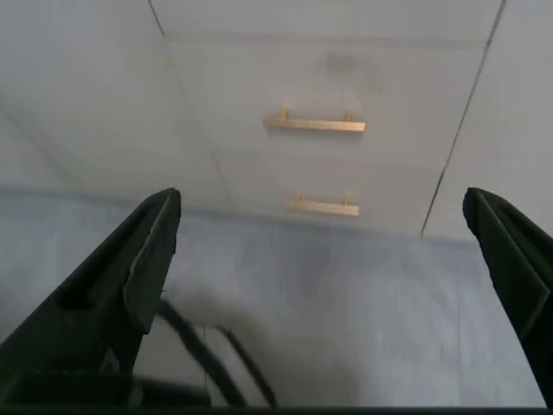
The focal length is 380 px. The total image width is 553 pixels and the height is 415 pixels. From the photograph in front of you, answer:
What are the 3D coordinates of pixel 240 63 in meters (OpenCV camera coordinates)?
(-0.047, -0.189, 0.500)

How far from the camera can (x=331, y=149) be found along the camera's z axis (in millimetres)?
602

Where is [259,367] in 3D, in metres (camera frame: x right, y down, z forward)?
(-0.033, 0.327, 0.775)

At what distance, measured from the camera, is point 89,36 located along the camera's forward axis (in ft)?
1.717

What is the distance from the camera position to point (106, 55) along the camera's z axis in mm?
547

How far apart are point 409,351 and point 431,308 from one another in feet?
0.326

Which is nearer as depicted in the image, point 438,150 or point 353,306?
point 438,150

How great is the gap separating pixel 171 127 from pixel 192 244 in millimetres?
358

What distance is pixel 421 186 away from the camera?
2.081 ft

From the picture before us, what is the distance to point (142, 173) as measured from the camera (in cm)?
82.8

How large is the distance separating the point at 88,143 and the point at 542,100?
2.542 feet

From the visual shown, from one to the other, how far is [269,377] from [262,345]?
0.064 meters

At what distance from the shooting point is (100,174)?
0.879 m

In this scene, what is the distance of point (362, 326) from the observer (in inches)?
30.23

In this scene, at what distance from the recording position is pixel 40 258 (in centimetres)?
97.8

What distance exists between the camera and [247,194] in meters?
0.788

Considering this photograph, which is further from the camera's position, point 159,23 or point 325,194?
point 325,194

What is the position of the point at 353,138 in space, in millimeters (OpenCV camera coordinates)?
(118, -105, 573)

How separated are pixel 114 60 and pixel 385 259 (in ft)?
2.090

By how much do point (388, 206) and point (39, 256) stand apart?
86.5 centimetres

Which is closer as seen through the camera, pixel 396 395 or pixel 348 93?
pixel 348 93
